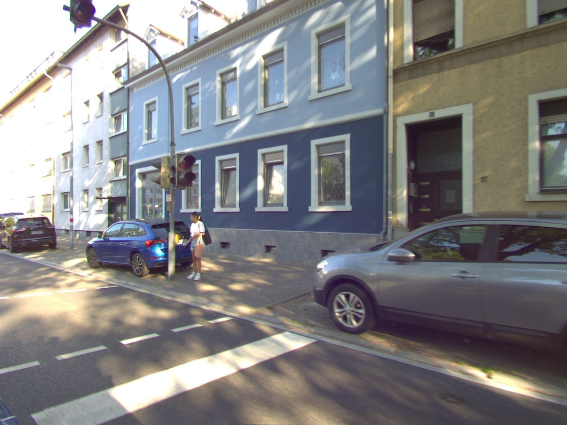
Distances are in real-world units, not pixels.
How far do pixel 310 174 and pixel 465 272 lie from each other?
7.21 metres

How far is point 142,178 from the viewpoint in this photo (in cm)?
1757

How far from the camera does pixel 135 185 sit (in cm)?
1743

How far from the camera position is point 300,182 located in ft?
36.2

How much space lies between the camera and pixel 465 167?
8.26 metres

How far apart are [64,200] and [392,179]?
24292 mm

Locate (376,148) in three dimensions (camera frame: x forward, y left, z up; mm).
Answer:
(9505, -2428, 1650)

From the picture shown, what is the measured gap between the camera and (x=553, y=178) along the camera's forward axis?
748 centimetres

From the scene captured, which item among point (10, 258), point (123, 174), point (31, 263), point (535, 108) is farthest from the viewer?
point (123, 174)

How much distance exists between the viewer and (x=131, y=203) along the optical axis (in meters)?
17.8

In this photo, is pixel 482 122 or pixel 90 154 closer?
pixel 482 122

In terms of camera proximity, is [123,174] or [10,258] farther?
[123,174]

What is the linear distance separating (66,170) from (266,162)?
20044mm

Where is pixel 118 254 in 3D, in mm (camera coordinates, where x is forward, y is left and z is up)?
(9503, 4562, -1143)

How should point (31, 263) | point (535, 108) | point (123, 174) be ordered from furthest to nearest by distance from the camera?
point (123, 174) → point (31, 263) → point (535, 108)

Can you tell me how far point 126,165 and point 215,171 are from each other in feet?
23.5

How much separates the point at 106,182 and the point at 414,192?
1697cm

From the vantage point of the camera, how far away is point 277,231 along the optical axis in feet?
38.2

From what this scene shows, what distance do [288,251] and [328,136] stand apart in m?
3.60

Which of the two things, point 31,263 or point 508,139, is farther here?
point 31,263

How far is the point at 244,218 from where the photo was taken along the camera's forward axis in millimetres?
12566

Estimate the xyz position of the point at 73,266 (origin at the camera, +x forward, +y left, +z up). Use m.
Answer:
(11.54, 7.13, -1.77)

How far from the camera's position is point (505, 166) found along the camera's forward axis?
7.75 m
